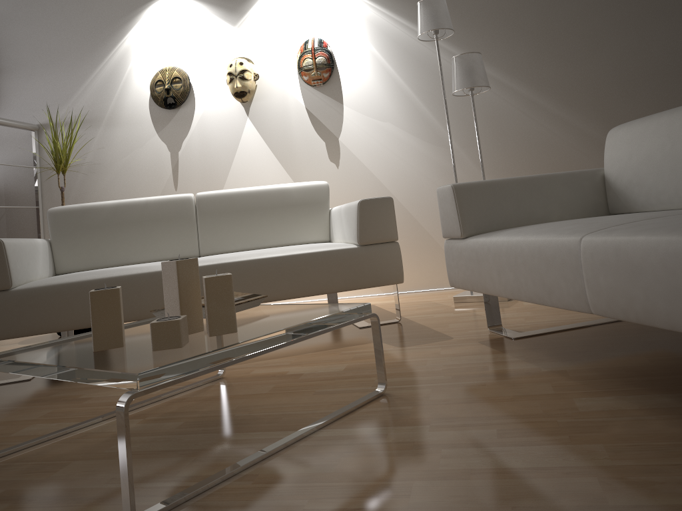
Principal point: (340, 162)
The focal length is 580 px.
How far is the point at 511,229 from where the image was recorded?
6.34ft

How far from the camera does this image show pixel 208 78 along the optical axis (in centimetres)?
415

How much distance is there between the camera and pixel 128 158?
13.9 ft

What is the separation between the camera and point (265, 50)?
4.06m

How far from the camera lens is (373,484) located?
1.05 meters

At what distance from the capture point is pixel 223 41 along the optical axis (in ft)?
13.6

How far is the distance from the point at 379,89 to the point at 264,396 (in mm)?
2489

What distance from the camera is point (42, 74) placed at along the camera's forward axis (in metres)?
4.46

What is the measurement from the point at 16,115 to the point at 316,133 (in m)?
2.40

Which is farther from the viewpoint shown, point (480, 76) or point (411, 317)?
point (480, 76)

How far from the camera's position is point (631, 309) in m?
1.25

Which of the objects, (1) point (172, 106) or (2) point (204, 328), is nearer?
(2) point (204, 328)

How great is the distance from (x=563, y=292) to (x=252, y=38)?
310 cm

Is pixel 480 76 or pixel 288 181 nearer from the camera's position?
pixel 480 76

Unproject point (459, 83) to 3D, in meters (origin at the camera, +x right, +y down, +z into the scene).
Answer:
(0.63, -0.42, 3.10)

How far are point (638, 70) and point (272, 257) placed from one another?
2.52 m

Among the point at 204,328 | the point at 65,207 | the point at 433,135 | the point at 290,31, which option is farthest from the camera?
the point at 290,31

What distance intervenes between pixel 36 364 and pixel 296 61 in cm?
298

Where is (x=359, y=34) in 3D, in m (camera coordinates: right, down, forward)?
(0.12, -0.86, 3.92)

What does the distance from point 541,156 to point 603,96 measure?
0.51 m

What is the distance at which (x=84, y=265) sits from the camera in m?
2.87

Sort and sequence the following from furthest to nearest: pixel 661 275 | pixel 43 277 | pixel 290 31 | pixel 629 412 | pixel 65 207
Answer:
pixel 290 31
pixel 65 207
pixel 43 277
pixel 629 412
pixel 661 275

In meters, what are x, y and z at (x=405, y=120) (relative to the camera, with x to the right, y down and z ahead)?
(0.42, -0.27, 3.80)
